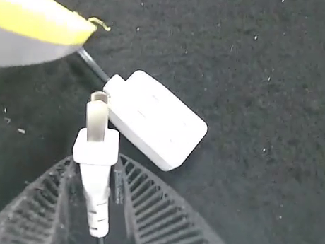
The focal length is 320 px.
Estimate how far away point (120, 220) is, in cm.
15.8
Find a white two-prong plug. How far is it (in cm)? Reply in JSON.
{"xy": [97, 143], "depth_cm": 11.4}
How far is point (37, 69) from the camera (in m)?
0.177
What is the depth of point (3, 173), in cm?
16.0
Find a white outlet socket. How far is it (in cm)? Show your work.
Location: (155, 120)
Opposite edges: (110, 80), (190, 152)
Span in pixels = √((190 - 110)² + (152 - 80)²) = 108 px
Actual span ≈ 5.4 cm
Distance = focal length · actual span / span in pixels = 320 · 5.4 / 108 = 16.0 cm
